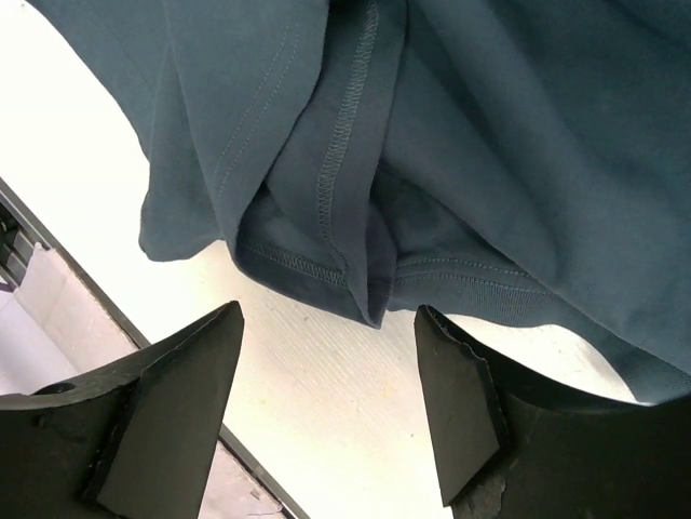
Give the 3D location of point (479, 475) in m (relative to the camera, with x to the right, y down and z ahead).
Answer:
(0.027, 0.042, 0.084)

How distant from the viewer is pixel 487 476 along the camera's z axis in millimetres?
80

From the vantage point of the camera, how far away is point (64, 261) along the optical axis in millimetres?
331

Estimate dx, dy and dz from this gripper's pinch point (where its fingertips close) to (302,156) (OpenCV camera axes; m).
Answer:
(-0.010, -0.058, 0.012)

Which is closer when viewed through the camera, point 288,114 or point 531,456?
point 531,456

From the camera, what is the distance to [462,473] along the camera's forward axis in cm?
9.5

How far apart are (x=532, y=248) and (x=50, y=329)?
0.413m

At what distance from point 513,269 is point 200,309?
207 millimetres

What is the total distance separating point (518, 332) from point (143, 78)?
0.777 ft

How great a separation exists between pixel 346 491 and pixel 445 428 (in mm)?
226

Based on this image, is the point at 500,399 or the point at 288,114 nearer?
the point at 500,399

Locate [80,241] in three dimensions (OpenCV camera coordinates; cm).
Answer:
(-20.0, -1.8, 31.5)

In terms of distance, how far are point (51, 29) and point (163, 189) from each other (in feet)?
0.523

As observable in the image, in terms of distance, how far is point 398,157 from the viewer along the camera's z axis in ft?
0.529

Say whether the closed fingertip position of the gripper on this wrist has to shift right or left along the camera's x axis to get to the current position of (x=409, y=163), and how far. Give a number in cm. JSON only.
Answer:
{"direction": "right", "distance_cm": 3.1}

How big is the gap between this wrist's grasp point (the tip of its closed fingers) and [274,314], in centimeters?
12.2

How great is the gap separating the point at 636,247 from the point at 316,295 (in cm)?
12.7

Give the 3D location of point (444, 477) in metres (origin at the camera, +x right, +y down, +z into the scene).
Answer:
(0.026, 0.056, 0.112)

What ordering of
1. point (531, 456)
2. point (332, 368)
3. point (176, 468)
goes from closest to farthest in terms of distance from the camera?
point (531, 456), point (176, 468), point (332, 368)

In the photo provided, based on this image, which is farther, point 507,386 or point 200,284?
point 200,284

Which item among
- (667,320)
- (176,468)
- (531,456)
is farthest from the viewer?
(667,320)

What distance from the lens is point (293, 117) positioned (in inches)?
6.28

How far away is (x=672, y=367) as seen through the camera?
0.501 feet

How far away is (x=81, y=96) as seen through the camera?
0.262m

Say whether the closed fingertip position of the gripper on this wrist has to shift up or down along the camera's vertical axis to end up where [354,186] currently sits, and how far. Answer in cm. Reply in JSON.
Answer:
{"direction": "up", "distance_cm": 4.6}

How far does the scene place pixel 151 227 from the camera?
7.69 inches

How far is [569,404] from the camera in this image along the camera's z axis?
0.065 m
